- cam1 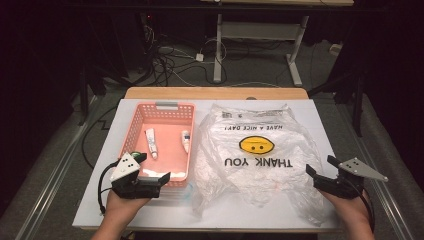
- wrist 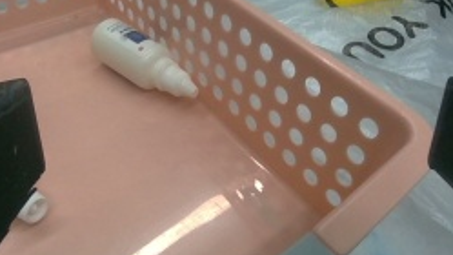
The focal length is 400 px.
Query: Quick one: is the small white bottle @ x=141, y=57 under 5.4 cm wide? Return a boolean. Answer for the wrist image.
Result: true
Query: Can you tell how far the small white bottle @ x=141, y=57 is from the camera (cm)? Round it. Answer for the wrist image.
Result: 24 cm
